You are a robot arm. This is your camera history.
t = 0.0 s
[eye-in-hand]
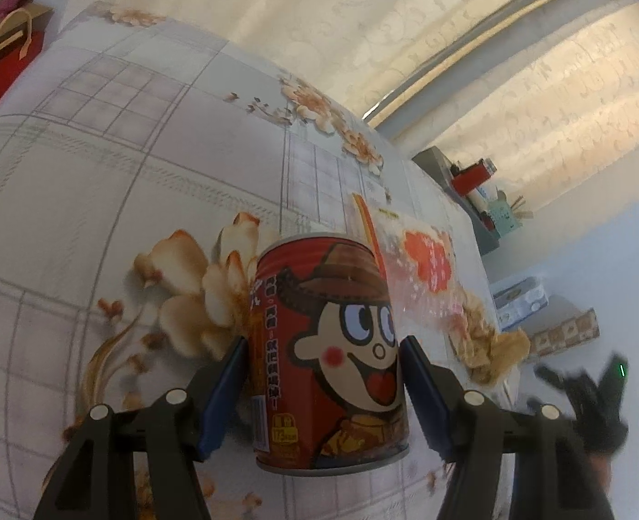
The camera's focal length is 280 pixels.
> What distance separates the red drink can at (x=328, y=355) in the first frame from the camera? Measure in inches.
Depth: 3.4 in.
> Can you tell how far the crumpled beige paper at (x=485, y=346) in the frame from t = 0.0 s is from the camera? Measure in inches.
The depth is 10.4 in.
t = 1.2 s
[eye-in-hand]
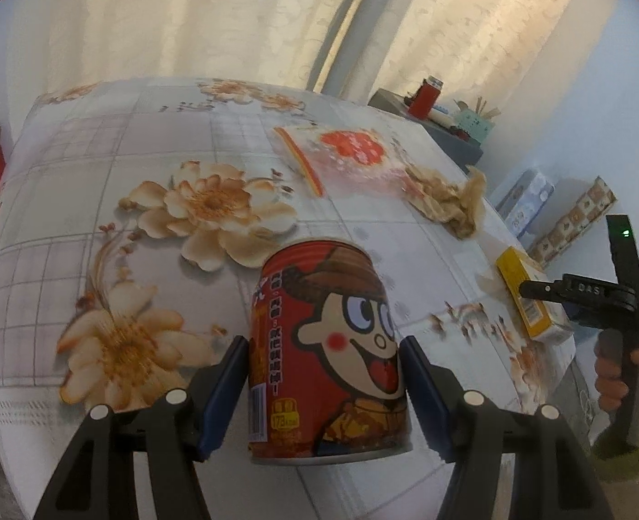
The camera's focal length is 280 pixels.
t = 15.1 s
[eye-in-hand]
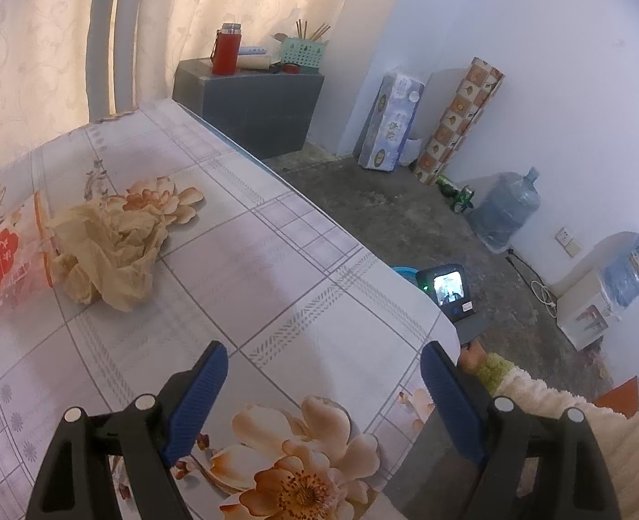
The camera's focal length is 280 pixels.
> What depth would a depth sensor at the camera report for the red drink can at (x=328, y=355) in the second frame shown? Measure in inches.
That's 3.4 in.
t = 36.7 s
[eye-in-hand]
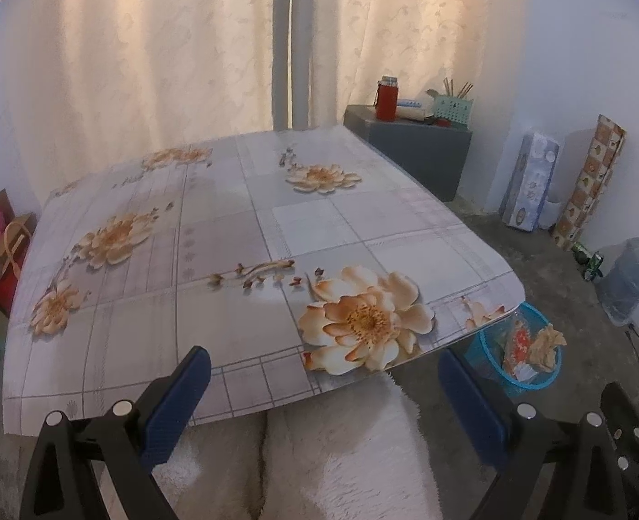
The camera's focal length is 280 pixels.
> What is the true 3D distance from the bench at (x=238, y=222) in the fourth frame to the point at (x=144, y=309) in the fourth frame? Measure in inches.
That's roughly 6.0 in.
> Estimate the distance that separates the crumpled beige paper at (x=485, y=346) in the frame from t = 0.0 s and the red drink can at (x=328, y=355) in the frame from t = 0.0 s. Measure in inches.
That's roughly 10.4 in.
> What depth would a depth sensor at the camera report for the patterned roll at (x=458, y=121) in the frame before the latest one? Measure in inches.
It's about 44.9 in away.
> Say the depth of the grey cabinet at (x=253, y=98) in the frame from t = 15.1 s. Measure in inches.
33.4 in from the camera.
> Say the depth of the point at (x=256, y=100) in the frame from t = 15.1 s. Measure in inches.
Looks like 34.1 in.
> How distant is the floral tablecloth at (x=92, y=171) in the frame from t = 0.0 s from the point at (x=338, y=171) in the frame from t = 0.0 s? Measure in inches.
Approximately 8.7 in.
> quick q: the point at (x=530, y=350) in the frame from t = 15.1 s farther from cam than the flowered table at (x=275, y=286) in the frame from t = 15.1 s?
yes
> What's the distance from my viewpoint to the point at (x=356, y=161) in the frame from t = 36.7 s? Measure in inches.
I'd estimate 18.5 in.
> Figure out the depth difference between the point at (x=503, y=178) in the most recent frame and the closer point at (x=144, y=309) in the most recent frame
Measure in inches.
By about 36.1 in.
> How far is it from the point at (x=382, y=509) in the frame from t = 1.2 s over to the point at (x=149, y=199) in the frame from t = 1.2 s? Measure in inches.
That's roughly 10.0 in.
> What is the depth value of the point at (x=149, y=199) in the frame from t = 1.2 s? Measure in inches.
It's 7.1 in away.
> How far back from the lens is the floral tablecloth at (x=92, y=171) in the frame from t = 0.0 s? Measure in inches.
The camera is 4.5 in from the floral tablecloth at (x=92, y=171) in the frame from t = 0.0 s.
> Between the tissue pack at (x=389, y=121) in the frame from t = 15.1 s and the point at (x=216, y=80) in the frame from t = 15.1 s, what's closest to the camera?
The point at (x=216, y=80) in the frame from t = 15.1 s, I think.
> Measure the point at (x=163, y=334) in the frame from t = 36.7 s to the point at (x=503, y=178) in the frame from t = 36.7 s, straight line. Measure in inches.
That's roughly 58.2 in.
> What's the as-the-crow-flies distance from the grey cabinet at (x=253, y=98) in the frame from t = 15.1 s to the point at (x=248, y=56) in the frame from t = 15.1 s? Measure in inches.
Looks like 6.9 in.
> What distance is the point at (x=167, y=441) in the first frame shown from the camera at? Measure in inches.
I'd say 2.0 in.
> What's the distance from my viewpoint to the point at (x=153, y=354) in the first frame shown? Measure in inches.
The point at (x=153, y=354) in the first frame shown sits about 4.1 in away.
